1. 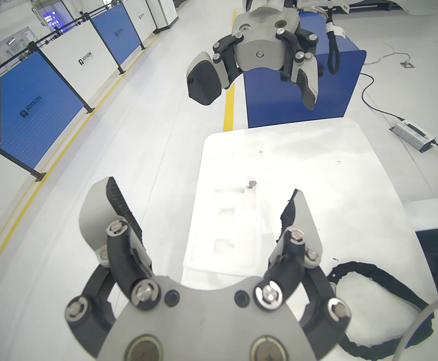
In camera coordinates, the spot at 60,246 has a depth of 138 centimetres.
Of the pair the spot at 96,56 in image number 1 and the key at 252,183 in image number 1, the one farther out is the spot at 96,56 in image number 1.
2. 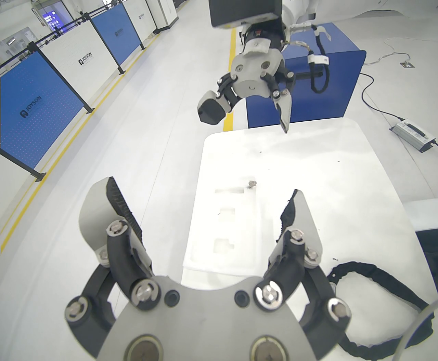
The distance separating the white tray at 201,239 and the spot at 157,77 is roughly 333 centimetres.
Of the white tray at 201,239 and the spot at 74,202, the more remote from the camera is the spot at 74,202.
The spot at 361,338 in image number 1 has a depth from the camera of 28 centimetres.
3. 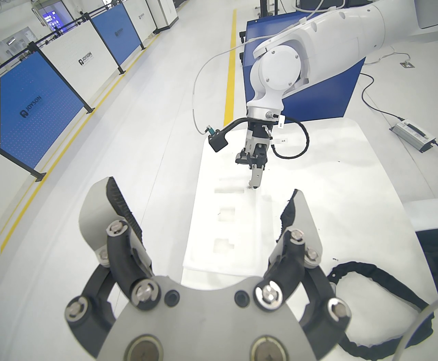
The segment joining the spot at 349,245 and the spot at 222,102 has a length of 199 centimetres.
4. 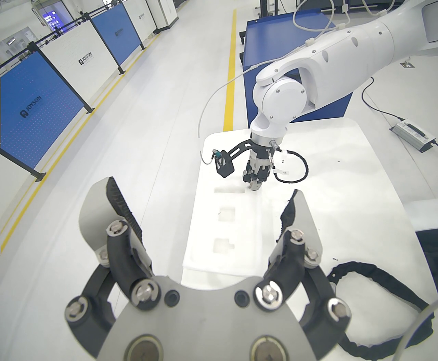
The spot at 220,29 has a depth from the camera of 358 centimetres.
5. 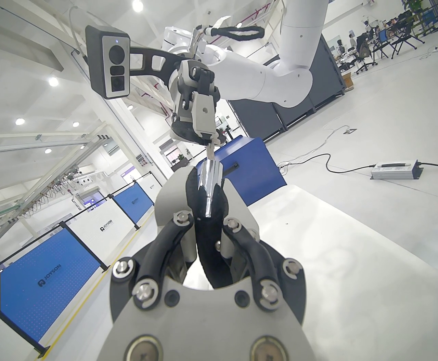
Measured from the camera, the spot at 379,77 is 319 centimetres away.
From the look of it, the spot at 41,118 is 453 centimetres from the camera.
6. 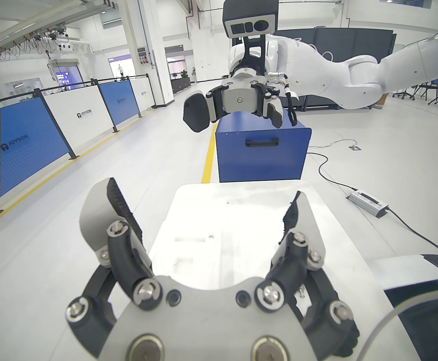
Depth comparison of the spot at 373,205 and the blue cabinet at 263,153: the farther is the spot at 373,205.
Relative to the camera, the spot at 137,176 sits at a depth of 215 centimetres.
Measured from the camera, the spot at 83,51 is 538 centimetres away.
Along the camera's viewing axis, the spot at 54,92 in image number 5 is 425 centimetres out.
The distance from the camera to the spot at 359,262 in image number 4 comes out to 36 centimetres.
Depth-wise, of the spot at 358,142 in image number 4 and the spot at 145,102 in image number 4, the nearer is the spot at 358,142 in image number 4.
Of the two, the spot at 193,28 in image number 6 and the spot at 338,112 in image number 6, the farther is the spot at 193,28 in image number 6.
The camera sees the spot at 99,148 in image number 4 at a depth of 212 centimetres.
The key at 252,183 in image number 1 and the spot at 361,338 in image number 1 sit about 42 centimetres from each other.
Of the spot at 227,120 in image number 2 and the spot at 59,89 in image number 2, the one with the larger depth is the spot at 59,89 in image number 2.
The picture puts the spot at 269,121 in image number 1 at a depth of 74 centimetres.
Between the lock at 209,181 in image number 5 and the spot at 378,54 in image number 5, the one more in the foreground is the lock at 209,181 in image number 5.
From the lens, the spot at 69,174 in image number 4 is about 197 centimetres away.
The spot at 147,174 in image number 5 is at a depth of 654 centimetres.
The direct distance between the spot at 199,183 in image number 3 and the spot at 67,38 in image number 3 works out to 388 centimetres.
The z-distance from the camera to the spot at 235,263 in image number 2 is 40 centimetres.
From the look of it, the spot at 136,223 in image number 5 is 455 centimetres from the camera.
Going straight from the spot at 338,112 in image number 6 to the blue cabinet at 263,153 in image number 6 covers 417 centimetres.
